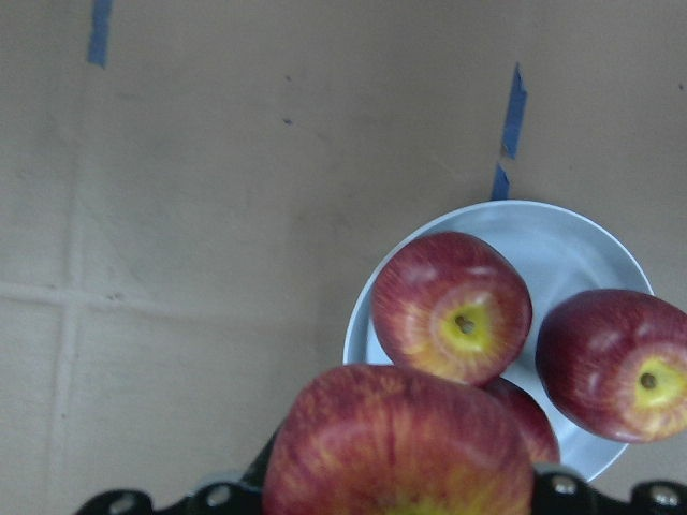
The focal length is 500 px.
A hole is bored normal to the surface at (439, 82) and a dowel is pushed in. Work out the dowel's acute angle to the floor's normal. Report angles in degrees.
around 0 degrees
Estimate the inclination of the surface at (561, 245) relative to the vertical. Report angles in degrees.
around 67 degrees
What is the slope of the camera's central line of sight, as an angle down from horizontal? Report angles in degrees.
around 83 degrees
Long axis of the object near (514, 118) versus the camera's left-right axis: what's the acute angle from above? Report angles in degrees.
around 81 degrees
